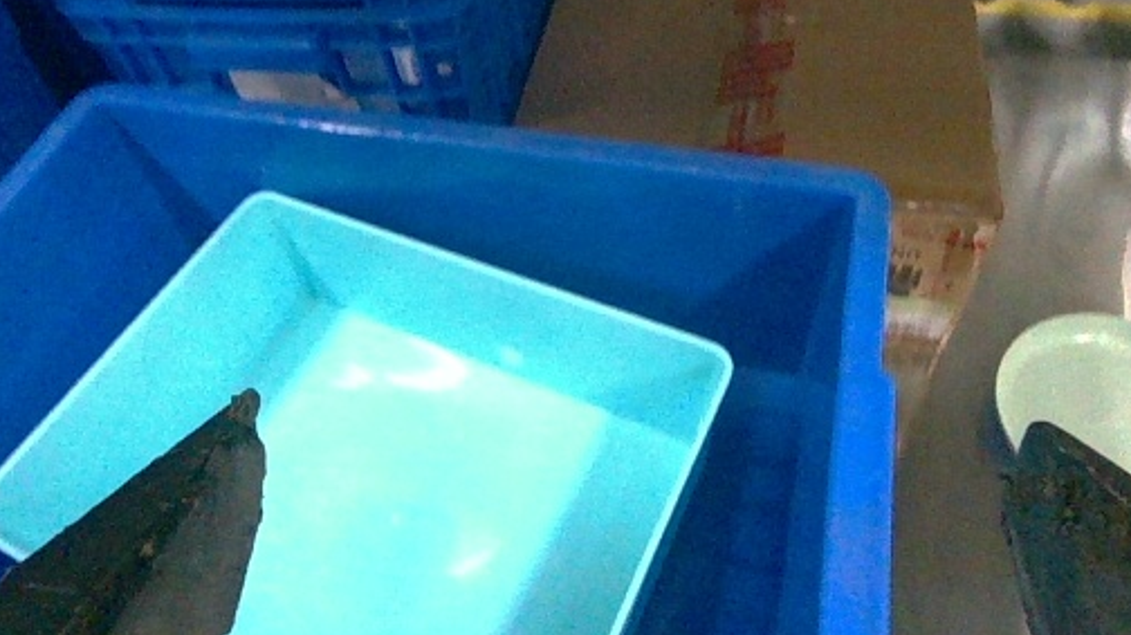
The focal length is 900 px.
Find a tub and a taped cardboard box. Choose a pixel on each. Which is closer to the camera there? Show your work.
Tub: pixel (382, 463), depth: about 54.6 cm
Taped cardboard box: pixel (784, 23), depth: about 80.5 cm
Depths: 54.6 < 80.5
Closer to the camera: tub
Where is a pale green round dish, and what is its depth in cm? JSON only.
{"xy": [1125, 413], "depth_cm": 72.9}
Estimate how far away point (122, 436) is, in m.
0.512
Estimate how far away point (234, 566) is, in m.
0.094
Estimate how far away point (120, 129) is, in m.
0.563
